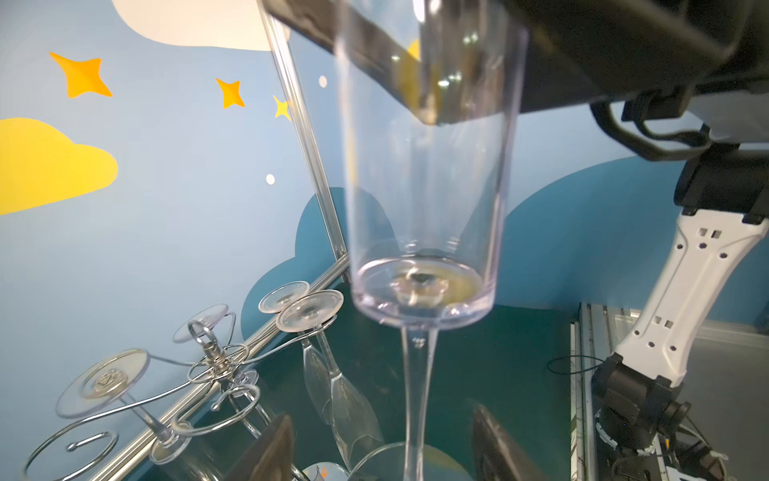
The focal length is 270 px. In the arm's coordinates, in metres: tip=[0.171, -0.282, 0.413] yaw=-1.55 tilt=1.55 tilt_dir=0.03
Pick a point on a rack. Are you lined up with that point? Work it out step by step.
Rack: at (216, 366)
Spot straight below the gripper: below the picture
Offset right in the picture ≈ -0.170 m
Offset up in the picture ≈ 0.129 m
Picture right, in the arm's axes = (cos(yaw), sin(yaw)) = (cos(-1.55), sin(-1.55)) = (0.021, -1.000)
Picture up, in the arm's axes = (-sin(yaw), cos(yaw)) = (1.000, 0.021)
Move = offset right × picture right + offset up × picture up = -0.170 × (0.021, -1.000) + 0.129 × (1.000, 0.021) = (0.125, 0.173) m
Target = tip + move = (0.171, -0.282) + (0.125, 0.173) = (0.296, -0.109) m
Distance to move = √(0.125² + 0.173²) = 0.213 m
Lined up (within 0.02 m)? 0.213 ≥ 0.02, so no
